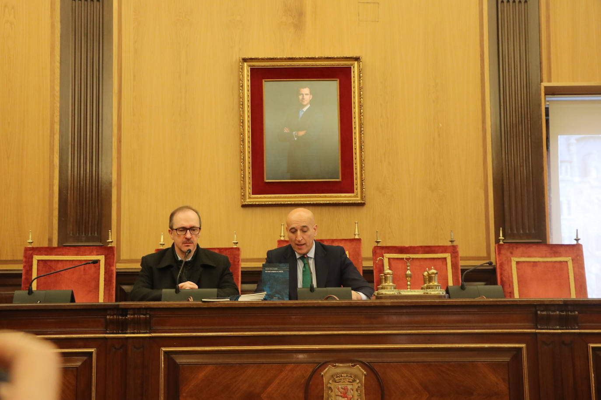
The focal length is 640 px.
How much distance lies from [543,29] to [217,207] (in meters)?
2.98

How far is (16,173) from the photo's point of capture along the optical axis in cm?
505

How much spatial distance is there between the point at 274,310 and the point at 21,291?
1271 mm

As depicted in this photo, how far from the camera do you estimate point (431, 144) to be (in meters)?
5.15

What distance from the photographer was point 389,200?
5121 millimetres

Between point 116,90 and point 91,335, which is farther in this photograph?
point 116,90

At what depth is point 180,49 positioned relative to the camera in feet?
16.9

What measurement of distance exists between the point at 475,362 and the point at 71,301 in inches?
74.2

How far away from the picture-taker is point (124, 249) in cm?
502

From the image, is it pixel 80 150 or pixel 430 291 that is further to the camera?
pixel 80 150

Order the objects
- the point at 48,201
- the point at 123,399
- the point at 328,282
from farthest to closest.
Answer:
1. the point at 48,201
2. the point at 328,282
3. the point at 123,399

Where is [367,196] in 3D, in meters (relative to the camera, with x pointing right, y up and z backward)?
(0.53, 0.03, -5.13)

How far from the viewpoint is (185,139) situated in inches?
202

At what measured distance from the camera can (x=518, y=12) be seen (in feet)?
17.1

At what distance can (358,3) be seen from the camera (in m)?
5.19

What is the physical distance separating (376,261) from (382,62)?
1777 mm

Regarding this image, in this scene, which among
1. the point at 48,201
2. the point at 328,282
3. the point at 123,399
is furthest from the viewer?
the point at 48,201

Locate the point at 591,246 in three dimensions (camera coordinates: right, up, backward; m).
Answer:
(2.40, -0.38, -5.30)

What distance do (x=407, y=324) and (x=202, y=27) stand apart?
329 centimetres

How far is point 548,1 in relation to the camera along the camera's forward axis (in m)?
5.21

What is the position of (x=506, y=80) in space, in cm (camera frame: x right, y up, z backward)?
(165, 96, -518)

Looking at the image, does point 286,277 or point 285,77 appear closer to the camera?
point 286,277

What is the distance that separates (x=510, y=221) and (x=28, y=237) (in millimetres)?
3771
